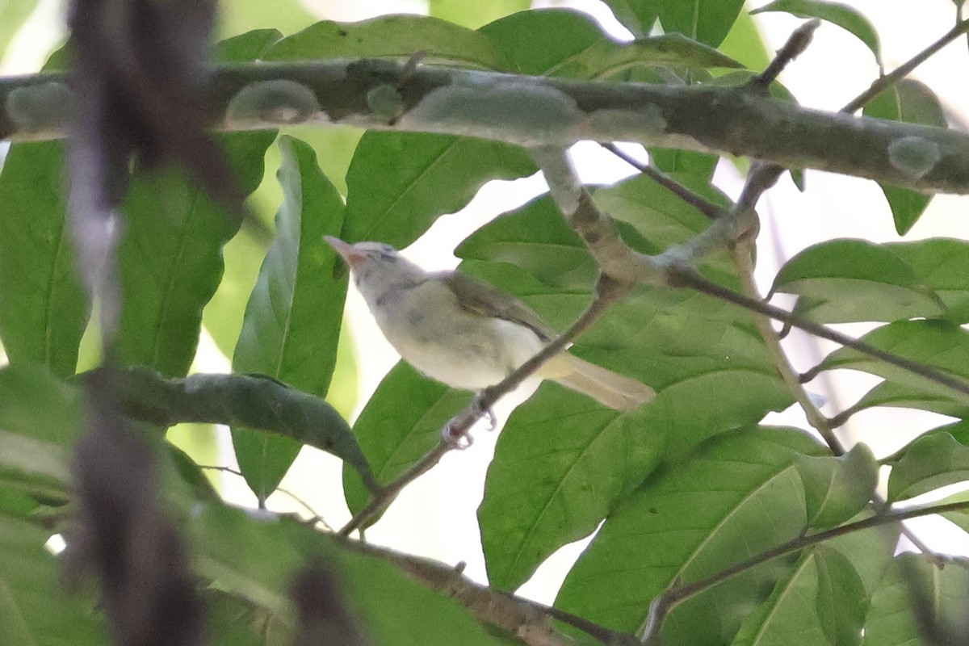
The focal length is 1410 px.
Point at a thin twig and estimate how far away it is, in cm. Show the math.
Location: (798, 388)
Edge pixels: (733, 251), (937, 562)
Span in pixels = √((937 - 733)² + (562 - 251)²) = 372 px
True span ≈ 10.0 cm
Distance = focal length · true span / span in pixels = 1410 · 10.0 / 372 = 37.9 cm
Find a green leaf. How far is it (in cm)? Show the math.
Location: (291, 308)
Edge pixels: (262, 500), (311, 148)
Span in pixels = √((311 - 262)² + (500 - 148)²) = 355 px
True span ≈ 9.9 cm
Distance = focal length · true span / span in pixels = 1410 · 9.9 / 355 = 39.3 cm
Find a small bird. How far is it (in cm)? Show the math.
Location: (467, 329)
Edge pixels: (325, 238), (648, 401)
Span in pixels = √((648 - 325)² + (401 - 238)²) = 362 px
True span ≈ 13.1 cm
Distance = focal length · true span / span in pixels = 1410 · 13.1 / 362 = 51.0 cm
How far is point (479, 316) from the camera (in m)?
0.52
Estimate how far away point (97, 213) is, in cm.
20.6
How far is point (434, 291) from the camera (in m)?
0.52
